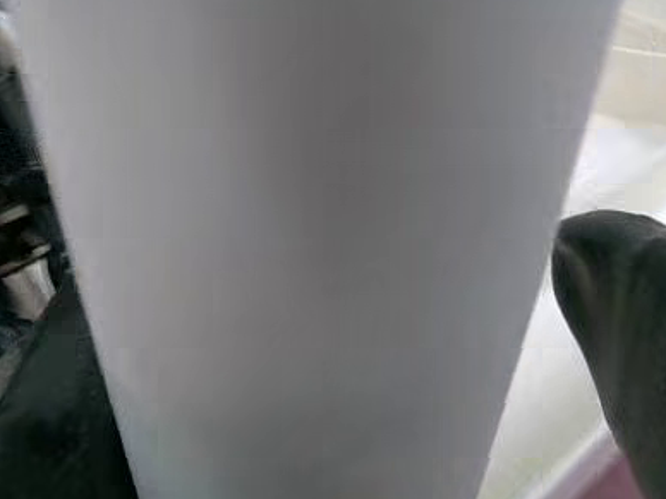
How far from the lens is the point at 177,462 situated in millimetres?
63

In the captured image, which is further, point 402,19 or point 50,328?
point 50,328

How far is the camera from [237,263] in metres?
0.055

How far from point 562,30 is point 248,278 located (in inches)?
1.18

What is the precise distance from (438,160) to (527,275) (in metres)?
0.017

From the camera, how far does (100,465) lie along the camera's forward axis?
0.064 meters

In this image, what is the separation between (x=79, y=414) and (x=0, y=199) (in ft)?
0.247

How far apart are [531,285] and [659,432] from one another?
2.6 centimetres

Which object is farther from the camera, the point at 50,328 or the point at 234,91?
the point at 50,328

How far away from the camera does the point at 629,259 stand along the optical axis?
0.082 metres

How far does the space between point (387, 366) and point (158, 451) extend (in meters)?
0.022

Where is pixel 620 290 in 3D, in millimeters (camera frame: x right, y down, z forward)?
(34, 5, 82)

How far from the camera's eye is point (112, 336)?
2.34 inches

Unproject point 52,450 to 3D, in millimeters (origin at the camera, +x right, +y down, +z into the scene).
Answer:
(-25, 17, 61)

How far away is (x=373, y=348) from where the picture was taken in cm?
5.9

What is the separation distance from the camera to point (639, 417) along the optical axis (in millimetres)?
77

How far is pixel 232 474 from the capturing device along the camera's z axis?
6.3 cm

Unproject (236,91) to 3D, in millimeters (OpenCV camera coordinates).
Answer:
(-7, -11, 47)

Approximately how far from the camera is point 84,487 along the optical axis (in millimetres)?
62

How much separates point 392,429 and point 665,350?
32mm

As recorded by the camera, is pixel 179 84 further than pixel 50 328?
No
